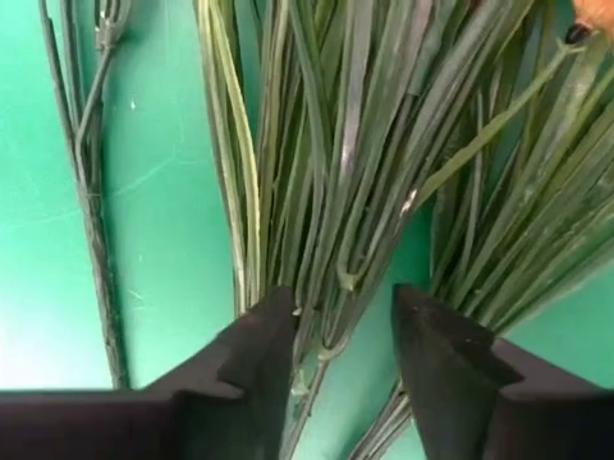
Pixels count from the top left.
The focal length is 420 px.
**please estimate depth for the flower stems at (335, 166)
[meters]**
about 0.111 m

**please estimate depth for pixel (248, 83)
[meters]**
about 0.119 m

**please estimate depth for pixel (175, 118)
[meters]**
about 0.124 m

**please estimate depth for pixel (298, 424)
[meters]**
about 0.133 m

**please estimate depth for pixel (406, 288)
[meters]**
about 0.105 m

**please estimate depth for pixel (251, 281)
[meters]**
about 0.124 m

